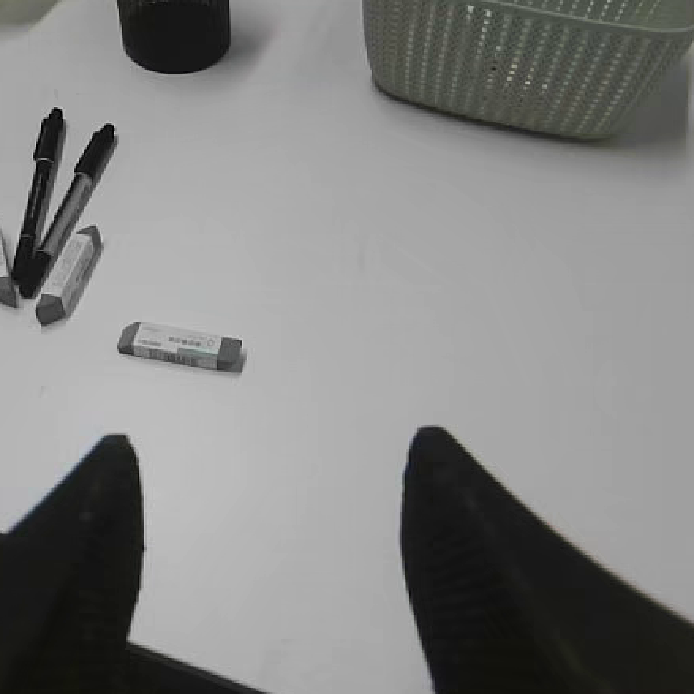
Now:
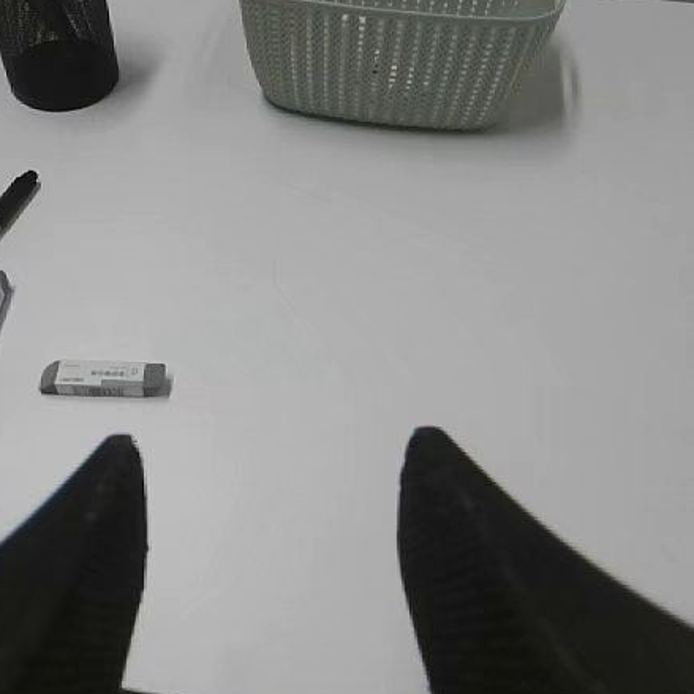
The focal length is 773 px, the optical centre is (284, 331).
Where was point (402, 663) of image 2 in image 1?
hidden
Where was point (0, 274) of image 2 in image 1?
[93, 229]
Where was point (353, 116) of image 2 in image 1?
[463, 111]
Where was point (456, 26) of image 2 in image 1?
[587, 30]
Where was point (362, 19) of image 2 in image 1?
[488, 13]
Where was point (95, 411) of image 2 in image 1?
[168, 378]
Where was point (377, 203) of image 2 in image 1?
[475, 204]
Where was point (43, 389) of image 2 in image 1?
[121, 349]
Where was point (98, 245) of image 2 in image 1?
[190, 213]
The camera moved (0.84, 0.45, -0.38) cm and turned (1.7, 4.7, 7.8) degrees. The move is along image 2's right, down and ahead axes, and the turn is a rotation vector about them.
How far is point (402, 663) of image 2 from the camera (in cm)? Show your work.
Match in image 1: hidden, so can't triangulate
Estimated depth ≈ 30.8 cm
